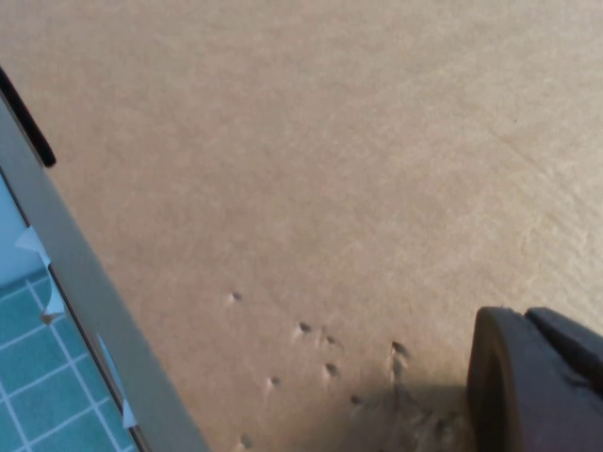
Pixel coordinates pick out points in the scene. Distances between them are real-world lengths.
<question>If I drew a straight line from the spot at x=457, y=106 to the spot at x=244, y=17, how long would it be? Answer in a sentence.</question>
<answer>The real-world distance between the spot at x=457, y=106 and the spot at x=244, y=17 is approximately 8.6 centimetres.</answer>
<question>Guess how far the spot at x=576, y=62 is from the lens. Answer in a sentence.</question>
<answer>From the viewpoint of this photo, the spot at x=576, y=62 is 21.2 centimetres away.</answer>
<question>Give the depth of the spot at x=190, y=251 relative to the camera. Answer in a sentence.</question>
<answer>The camera is separated from the spot at x=190, y=251 by 14.2 centimetres.</answer>
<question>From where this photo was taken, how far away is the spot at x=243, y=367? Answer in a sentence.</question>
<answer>The depth of the spot at x=243, y=367 is 12.5 centimetres.</answer>
